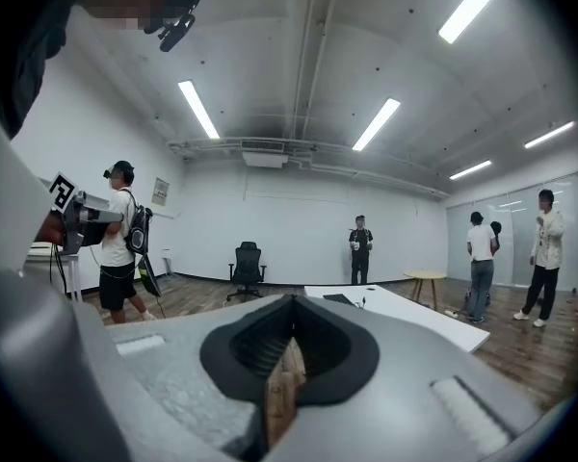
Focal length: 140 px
<question>Need to know the nearer one: the ceiling strip lights at column 201, row 109 or the spot at pixel column 363, row 165.</question>
<answer>Closer: the ceiling strip lights at column 201, row 109</answer>
<question>Guess how far the spot at pixel column 389, row 218 is from the lens. [feet]</question>
<answer>It's about 10.8 feet away.</answer>
<question>Give the depth of the spot at pixel column 322, row 251 relative to the camera. [feet]</question>
<answer>It's 10.5 feet away.</answer>
<question>For this image, is the camera closer to the spot at pixel column 214, row 309 or not, when compared with the spot at pixel column 403, row 243?</question>
<answer>yes</answer>
